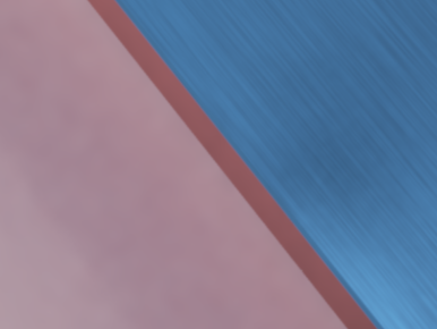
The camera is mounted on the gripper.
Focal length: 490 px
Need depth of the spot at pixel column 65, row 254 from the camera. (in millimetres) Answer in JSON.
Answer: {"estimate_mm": 297}
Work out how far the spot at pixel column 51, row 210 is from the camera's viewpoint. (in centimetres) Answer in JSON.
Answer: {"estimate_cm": 31.8}
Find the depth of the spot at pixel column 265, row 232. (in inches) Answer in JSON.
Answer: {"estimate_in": 32.1}
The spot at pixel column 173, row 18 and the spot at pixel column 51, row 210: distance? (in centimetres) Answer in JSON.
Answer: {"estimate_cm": 20.3}
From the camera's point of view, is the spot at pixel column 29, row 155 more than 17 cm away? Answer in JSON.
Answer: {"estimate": true}
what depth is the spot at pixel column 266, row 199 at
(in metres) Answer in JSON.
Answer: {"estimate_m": 0.854}
